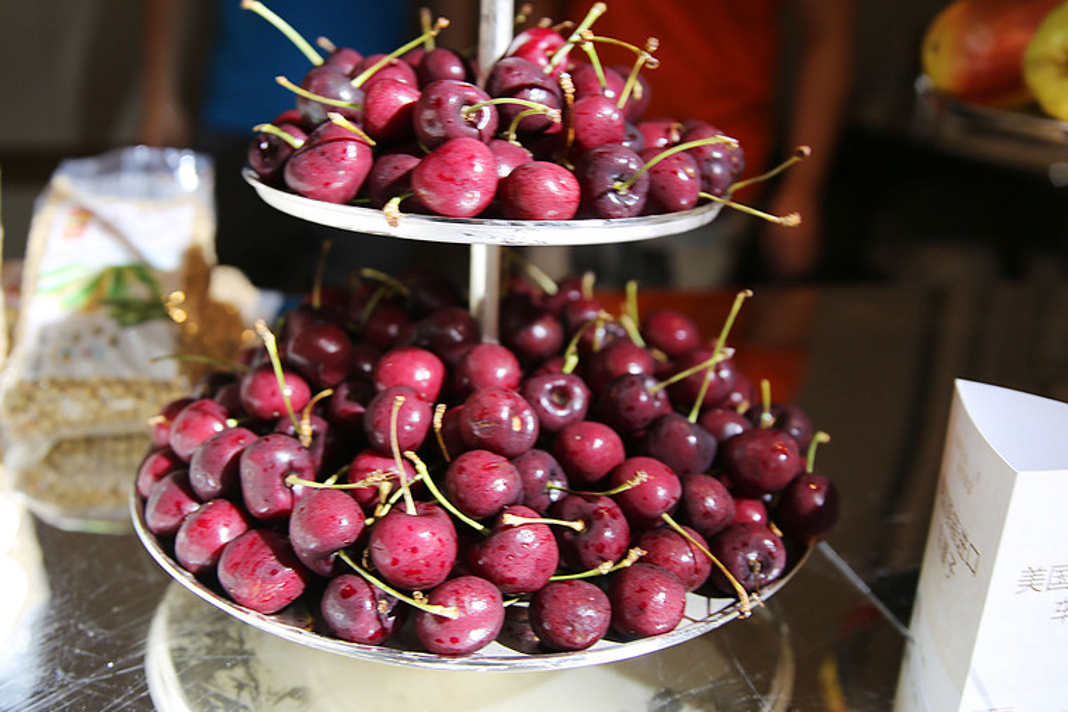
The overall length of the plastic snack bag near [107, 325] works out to 18 cm.
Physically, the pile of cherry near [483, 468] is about 23 cm in length.
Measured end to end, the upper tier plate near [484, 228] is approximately 14 cm.
